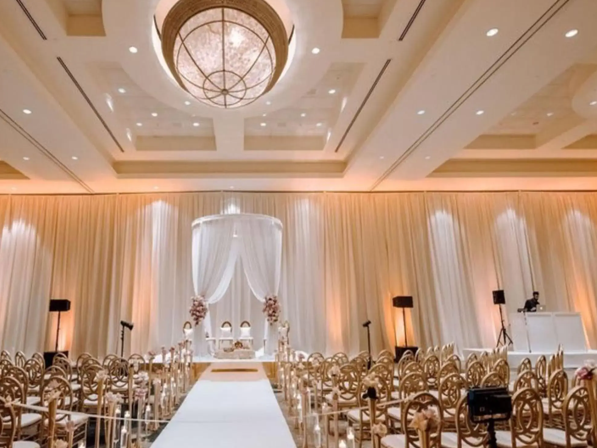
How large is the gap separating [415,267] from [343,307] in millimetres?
2434

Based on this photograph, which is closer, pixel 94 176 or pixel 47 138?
pixel 47 138

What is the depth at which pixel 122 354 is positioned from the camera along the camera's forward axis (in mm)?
9002

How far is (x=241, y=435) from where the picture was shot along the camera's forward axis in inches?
175

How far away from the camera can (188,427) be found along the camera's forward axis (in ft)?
15.4

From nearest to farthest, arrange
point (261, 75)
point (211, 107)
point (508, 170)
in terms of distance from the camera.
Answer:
point (261, 75)
point (211, 107)
point (508, 170)

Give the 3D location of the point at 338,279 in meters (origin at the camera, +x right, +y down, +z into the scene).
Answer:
(1.09, 1.55, 12.07)

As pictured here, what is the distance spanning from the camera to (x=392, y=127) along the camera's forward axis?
27.3 feet

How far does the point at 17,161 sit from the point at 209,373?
6445 millimetres

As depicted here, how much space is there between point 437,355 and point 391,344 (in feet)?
12.6

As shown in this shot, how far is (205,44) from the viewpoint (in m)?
5.16

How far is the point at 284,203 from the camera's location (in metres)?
12.5

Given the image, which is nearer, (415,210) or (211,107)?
(211,107)

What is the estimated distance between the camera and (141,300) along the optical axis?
1132 cm

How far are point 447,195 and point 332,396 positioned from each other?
978 cm

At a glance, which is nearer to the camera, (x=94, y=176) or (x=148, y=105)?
(x=148, y=105)

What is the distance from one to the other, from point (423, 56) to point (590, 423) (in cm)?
492

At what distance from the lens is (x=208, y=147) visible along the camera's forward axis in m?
10.1

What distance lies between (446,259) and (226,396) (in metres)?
8.42

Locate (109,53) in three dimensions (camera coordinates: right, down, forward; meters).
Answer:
(-2.86, -2.57, 6.05)

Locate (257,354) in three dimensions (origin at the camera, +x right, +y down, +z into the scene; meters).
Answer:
(-1.05, 3.21, 10.55)

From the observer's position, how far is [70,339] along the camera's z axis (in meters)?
11.1

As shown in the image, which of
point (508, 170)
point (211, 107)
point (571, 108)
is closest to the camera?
point (211, 107)
